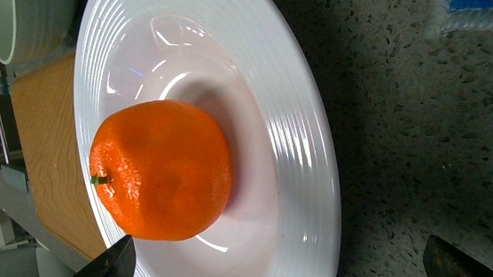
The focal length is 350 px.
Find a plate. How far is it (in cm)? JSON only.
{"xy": [178, 25], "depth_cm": 17.1}
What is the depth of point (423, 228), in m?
0.128
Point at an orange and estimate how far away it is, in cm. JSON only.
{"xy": [160, 162], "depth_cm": 15.5}
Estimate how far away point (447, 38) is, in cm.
10.9
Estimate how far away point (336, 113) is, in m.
0.144
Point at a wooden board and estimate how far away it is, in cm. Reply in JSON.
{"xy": [43, 94], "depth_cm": 38.4}
